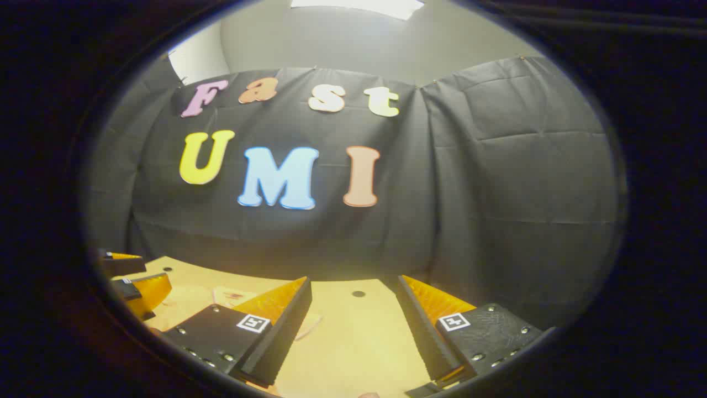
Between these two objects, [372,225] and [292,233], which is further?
[372,225]

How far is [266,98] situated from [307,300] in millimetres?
1031

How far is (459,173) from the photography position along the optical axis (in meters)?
0.680

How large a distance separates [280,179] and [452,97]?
100.7cm

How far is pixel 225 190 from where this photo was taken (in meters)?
0.627

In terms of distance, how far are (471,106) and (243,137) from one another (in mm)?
1118

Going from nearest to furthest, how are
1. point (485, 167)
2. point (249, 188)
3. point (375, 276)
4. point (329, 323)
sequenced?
point (329, 323), point (485, 167), point (249, 188), point (375, 276)

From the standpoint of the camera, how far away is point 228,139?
0.640m

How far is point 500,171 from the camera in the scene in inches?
19.87

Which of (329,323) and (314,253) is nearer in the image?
(329,323)

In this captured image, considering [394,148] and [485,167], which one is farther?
[394,148]

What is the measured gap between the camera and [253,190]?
2.189 feet

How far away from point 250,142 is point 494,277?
124.5 centimetres

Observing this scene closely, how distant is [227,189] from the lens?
630 mm

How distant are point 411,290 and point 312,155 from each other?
2.453 feet

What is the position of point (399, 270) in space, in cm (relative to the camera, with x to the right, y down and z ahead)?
(20.8, 35.0, 74.9)

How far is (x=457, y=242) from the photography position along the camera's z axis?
655 millimetres

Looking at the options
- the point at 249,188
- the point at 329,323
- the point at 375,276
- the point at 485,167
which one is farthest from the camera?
the point at 375,276

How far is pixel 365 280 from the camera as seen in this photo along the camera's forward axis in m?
0.709

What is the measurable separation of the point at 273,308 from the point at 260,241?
67.3 centimetres

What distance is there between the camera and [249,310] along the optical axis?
7.4cm

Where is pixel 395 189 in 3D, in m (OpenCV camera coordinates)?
(0.194, -0.073, 0.816)

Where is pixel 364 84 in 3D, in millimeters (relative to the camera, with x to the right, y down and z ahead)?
(63, -834, 861)
